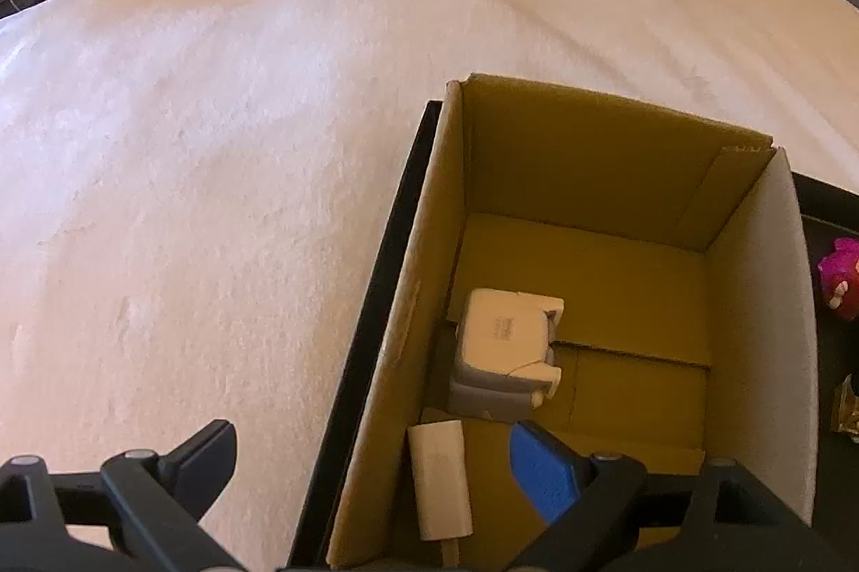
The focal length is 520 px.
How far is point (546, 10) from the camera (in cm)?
39.8
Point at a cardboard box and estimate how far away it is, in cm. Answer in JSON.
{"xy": [761, 327], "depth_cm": 17.7}
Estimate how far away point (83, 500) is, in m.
0.085
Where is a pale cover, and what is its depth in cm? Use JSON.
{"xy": [135, 201], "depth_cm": 35.1}
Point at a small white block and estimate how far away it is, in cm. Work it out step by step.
Pixel: (441, 479)
Edges: (414, 497), (468, 492)
Apparent size = sqrt((468 - 414)**2 + (497 - 492)**2) = 54 px
True size ~ 2.1 cm
Distance from the camera = focal length * true size / apparent size = 520 * 2.1 / 54 = 20.2 cm
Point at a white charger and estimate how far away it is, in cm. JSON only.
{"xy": [503, 334], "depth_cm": 20.8}
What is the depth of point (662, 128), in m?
0.194
